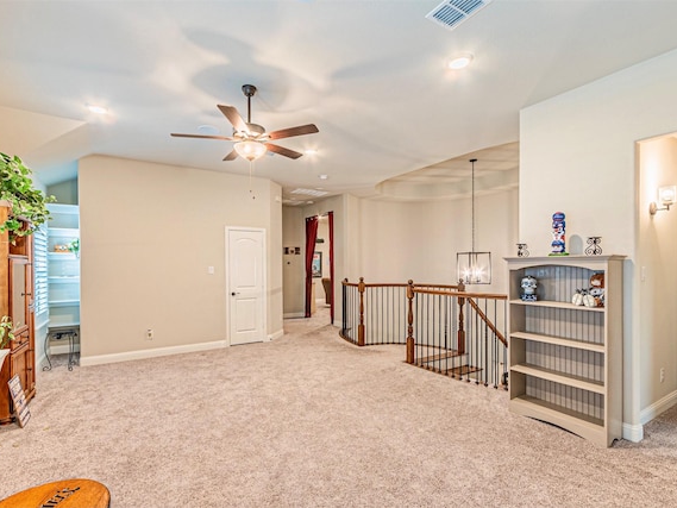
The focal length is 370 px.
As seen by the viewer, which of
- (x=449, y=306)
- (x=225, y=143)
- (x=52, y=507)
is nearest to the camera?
(x=52, y=507)

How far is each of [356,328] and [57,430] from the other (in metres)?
5.51

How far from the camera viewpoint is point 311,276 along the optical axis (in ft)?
31.7

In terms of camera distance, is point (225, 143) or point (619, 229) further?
point (225, 143)

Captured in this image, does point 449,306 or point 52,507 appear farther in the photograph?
point 449,306

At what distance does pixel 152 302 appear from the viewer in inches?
217

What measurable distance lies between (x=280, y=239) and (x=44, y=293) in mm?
3810

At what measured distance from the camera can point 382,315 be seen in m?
8.51

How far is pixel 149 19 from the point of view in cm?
227

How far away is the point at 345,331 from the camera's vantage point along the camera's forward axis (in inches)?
287

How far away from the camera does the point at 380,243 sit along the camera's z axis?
8723mm

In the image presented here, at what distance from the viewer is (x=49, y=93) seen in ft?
10.5

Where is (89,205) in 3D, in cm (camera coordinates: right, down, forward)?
(-354, -69, 510)

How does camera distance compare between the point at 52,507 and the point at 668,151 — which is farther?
the point at 668,151

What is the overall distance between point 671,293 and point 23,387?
21.2ft

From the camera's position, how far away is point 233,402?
373 cm

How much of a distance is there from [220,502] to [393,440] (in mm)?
1382

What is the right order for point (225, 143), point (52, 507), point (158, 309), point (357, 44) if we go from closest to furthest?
point (52, 507)
point (357, 44)
point (225, 143)
point (158, 309)

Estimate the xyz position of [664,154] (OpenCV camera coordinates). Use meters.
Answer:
(2.99, -0.92, 3.47)

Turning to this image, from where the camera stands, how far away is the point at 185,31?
2408 millimetres

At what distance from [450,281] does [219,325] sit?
5.17 metres

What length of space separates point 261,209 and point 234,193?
1.82 feet

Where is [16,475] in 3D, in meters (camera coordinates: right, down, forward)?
(-2.22, 1.52, 2.45)
